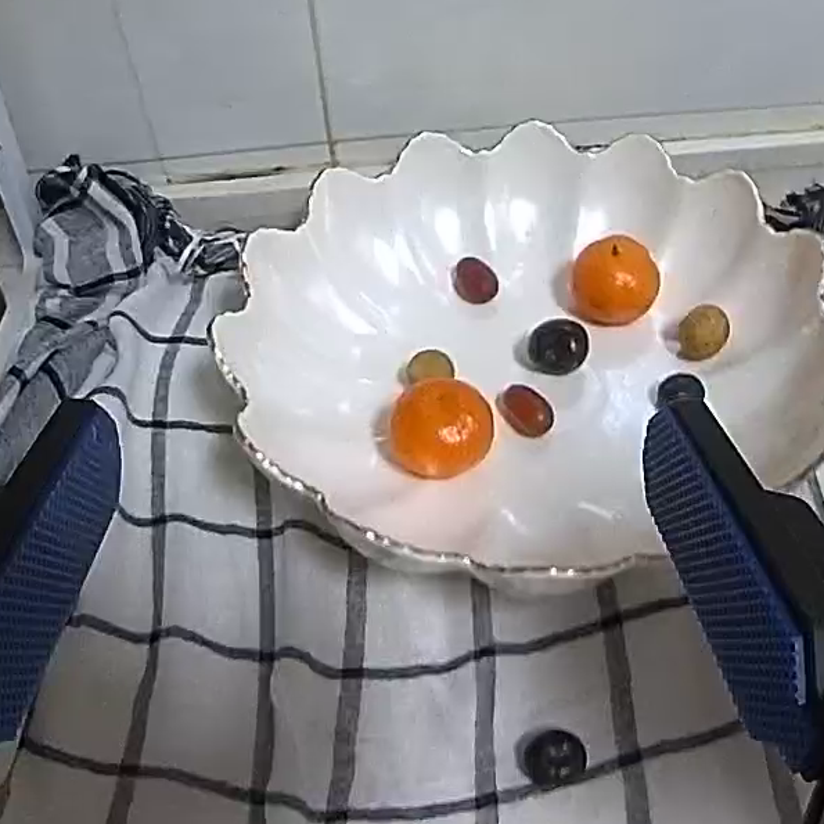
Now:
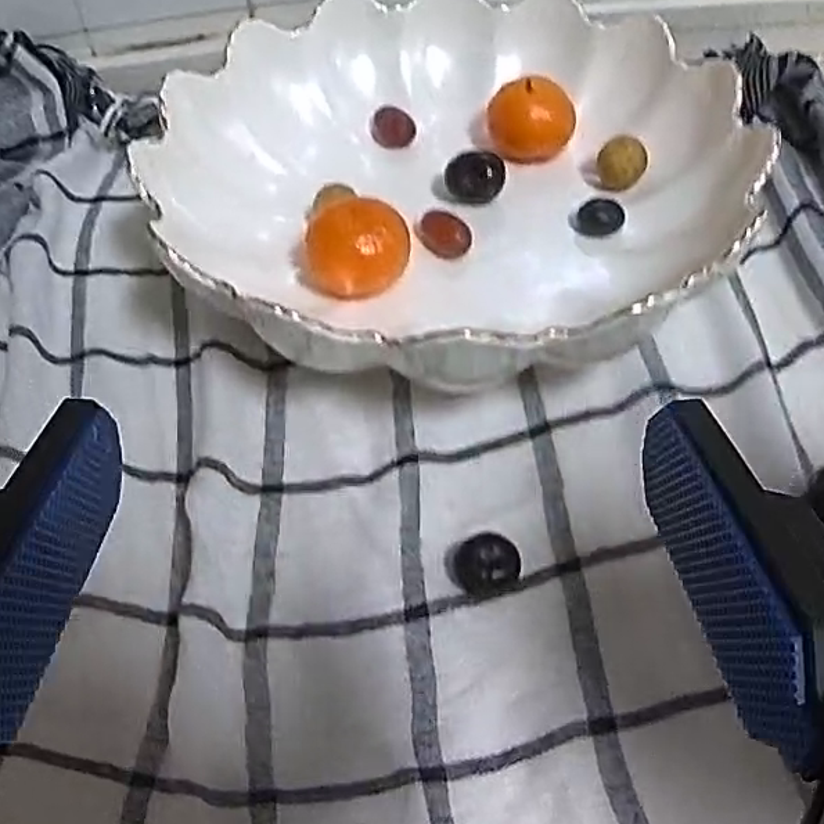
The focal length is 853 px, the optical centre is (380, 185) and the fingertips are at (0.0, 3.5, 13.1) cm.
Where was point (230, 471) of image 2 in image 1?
[313, 658]
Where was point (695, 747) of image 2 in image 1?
out of view
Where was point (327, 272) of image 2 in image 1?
[410, 454]
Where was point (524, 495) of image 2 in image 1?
[593, 689]
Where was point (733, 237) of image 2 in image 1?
[813, 441]
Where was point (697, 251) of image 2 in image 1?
[775, 443]
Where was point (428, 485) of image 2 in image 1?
[503, 678]
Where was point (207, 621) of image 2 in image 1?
[291, 807]
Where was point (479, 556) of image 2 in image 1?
[548, 752]
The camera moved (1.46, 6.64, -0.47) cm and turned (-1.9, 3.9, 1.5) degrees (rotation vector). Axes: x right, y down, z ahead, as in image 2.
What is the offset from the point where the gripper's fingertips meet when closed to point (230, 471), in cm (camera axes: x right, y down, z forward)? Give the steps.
In image 1: (313, 658)
Lens distortion: too large to triangulate
Estimated depth ≈ 29.4 cm
Right of the camera ≈ -5.4 cm
Down from the camera ≈ 10.4 cm
Offset = (right, down, depth) − fingertips = (-5.4, 10.4, 29.4) − (0.0, 3.5, 13.1) = (-5.4, 6.9, 16.3) cm
Between the fingers? no
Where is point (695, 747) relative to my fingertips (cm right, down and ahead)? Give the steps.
In image 1: out of view, so can't triangulate
Estimated depth ≈ 20.2 cm
Right of the camera ≈ 9.5 cm
Down from the camera ≈ 16.8 cm
Offset = (right, down, depth) − fingertips = (9.5, 16.8, 20.2) − (0.0, 3.5, 13.1) = (9.5, 13.3, 7.1) cm
Between the fingers? no
